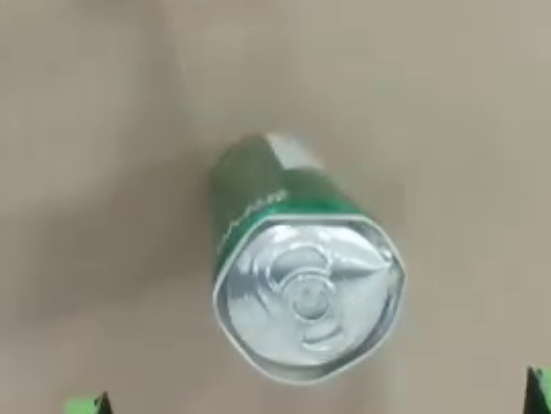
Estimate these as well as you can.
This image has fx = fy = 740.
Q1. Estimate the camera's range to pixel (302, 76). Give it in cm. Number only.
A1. 32.2

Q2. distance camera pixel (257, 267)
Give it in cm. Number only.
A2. 19.9

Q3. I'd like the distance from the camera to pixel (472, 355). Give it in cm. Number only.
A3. 36.0

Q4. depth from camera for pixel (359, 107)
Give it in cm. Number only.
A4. 32.8

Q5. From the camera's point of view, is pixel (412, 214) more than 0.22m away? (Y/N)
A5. Y.

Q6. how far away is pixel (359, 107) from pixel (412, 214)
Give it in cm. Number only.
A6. 5.6

